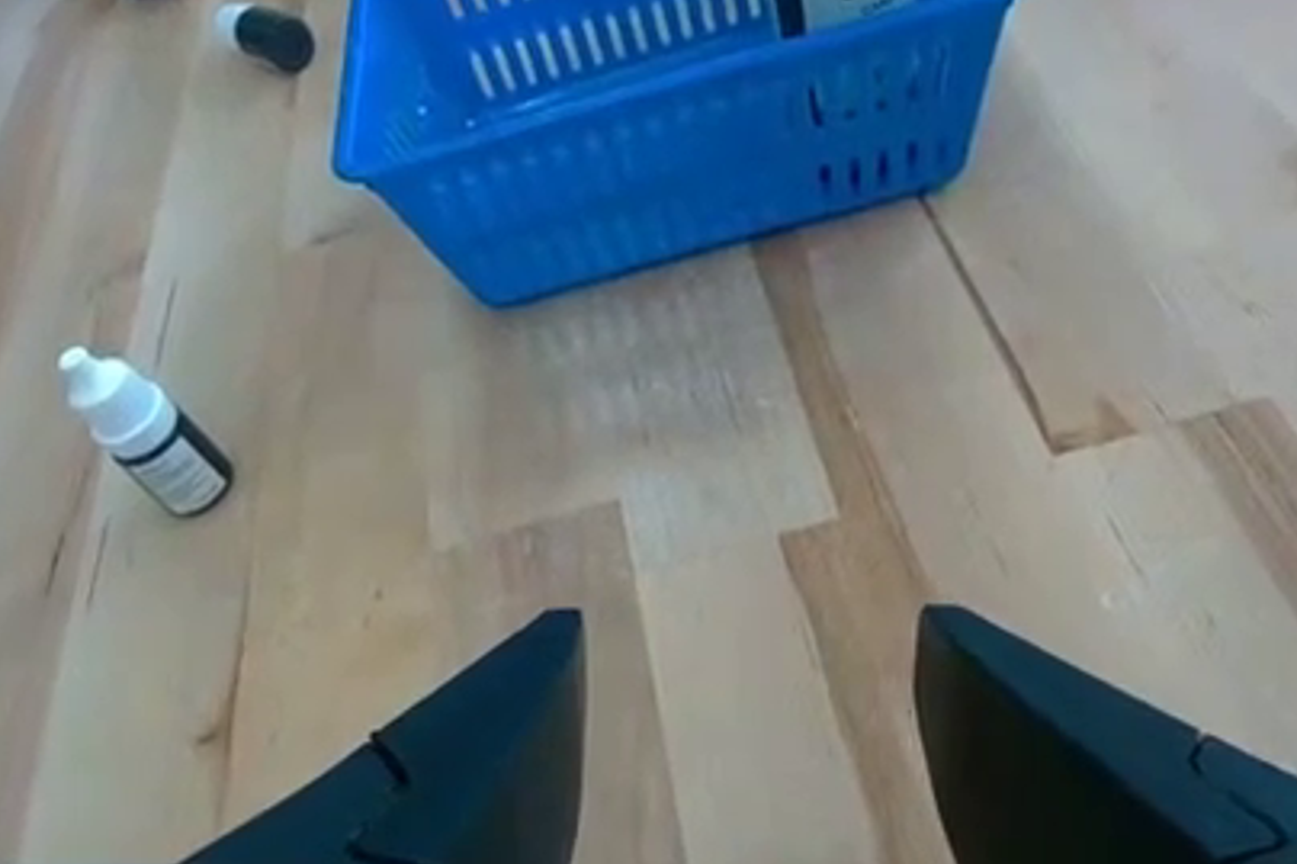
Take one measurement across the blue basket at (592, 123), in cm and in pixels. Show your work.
Actual span ≈ 14.4 cm
Edges: (341, 109), (977, 109)
Apparent span = 977 - 341 = 636 px
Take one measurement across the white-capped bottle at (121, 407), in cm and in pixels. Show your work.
Actual span ≈ 4.8 cm
Edges: (65, 351), (217, 503)
Apparent span = sqrt((217 - 65)^2 + (503 - 351)^2) = 215 px
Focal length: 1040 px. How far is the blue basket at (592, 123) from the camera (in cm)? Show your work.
Distance from the camera = focal length * actual span / apparent span = 1040 * 14.4 / 636 = 23.5 cm
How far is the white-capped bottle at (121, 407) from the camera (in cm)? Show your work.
Distance from the camera = focal length * actual span / apparent span = 1040 * 4.8 / 215 = 23.2 cm
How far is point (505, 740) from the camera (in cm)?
7.4
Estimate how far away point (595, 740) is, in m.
0.195
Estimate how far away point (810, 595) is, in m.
0.203
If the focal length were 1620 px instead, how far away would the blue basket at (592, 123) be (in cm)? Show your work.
Distance from the camera = focal length * actual span / apparent span = 1620 * 14.4 / 636 = 36.7 cm
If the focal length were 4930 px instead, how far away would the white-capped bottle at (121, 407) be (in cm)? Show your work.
Distance from the camera = focal length * actual span / apparent span = 4930 * 4.8 / 215 = 110.1 cm
